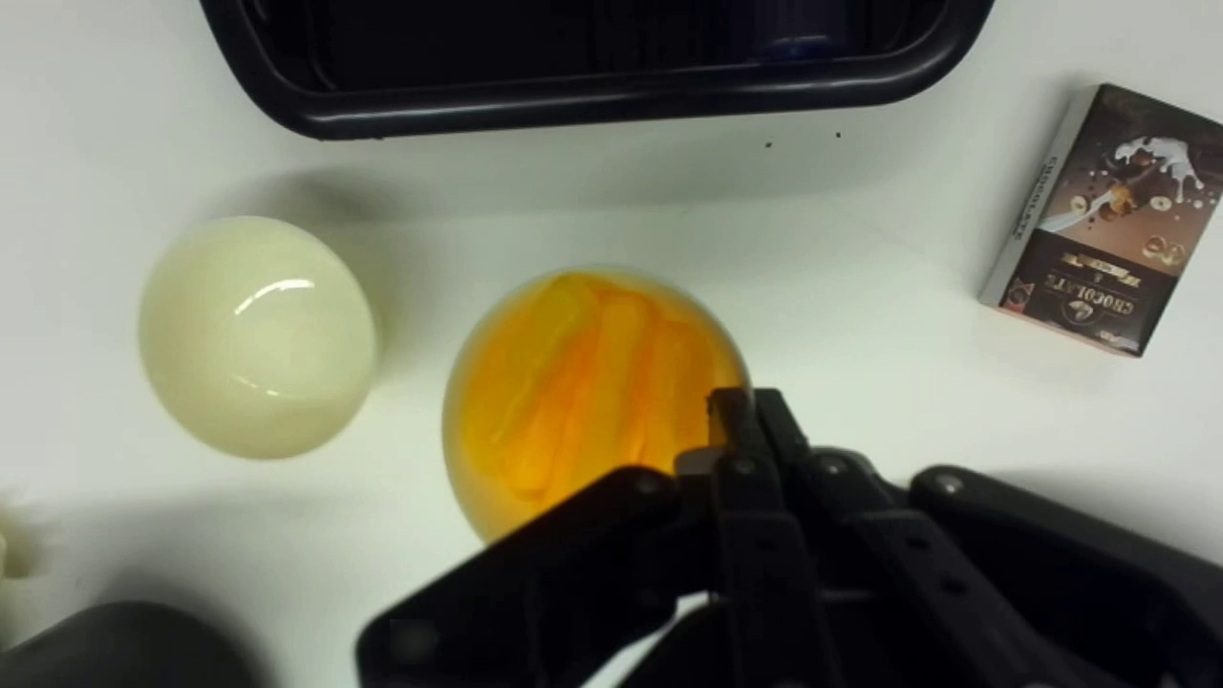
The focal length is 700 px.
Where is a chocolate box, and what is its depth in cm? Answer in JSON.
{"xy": [1123, 202], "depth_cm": 22.6}
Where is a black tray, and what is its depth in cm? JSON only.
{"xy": [354, 68], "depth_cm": 24.7}
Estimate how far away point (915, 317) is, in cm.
25.5
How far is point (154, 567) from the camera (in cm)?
29.3
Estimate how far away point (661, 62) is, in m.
0.241
